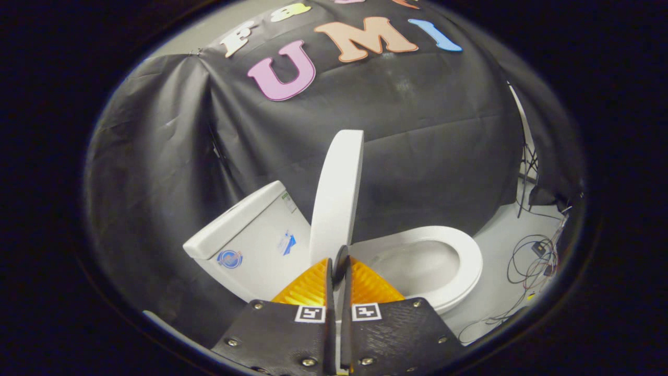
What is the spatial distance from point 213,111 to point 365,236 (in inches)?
42.44

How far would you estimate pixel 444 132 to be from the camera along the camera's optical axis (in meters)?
0.532

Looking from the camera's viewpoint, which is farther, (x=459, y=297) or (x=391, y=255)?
(x=391, y=255)

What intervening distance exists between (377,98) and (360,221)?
0.613m

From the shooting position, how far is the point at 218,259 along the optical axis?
8.71 inches

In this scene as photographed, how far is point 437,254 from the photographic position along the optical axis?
375mm

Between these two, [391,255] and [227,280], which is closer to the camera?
[227,280]

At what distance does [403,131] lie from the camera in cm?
57.6

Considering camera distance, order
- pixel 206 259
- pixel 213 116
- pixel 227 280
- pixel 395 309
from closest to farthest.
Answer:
pixel 395 309 < pixel 206 259 < pixel 227 280 < pixel 213 116

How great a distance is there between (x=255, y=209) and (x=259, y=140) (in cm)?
52.1

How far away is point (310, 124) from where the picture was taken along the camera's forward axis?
2.130 feet

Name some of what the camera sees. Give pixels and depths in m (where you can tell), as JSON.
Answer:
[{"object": "open seat", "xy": [449, 250], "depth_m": 0.346}, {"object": "tank", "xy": [250, 240], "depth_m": 0.304}, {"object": "white toilet lid", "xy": [336, 192]}]

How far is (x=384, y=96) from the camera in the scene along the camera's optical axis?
1.751 feet

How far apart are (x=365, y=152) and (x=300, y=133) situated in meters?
0.286

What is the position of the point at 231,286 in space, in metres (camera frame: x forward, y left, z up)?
(0.264, 0.231, -0.227)

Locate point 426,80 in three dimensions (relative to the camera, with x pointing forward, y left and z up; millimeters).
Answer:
(455, -344, 513)

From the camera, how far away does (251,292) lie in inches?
9.85

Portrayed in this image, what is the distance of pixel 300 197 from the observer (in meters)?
0.813
